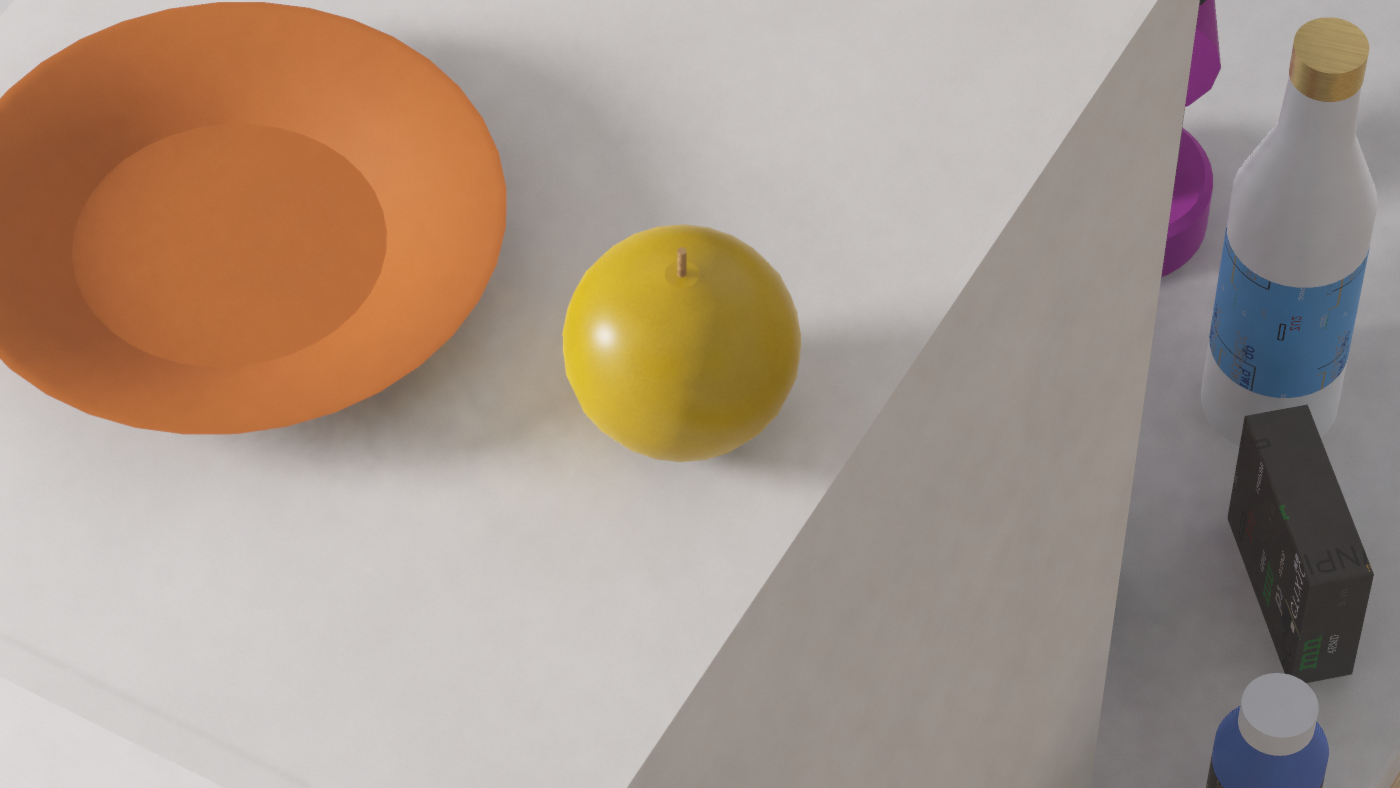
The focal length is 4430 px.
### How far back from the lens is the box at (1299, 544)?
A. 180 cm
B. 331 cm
A.

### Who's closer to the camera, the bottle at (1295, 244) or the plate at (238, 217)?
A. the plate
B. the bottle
A.

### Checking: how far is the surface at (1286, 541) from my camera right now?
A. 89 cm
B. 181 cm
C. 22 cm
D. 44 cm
B.

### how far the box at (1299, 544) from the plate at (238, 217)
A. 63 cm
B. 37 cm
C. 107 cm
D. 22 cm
A.

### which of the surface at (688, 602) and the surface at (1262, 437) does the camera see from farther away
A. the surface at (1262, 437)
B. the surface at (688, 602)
A.

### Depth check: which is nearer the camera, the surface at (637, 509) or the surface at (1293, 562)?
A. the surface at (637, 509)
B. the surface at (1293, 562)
A.

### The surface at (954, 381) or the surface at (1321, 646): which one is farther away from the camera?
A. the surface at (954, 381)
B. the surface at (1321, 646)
B.

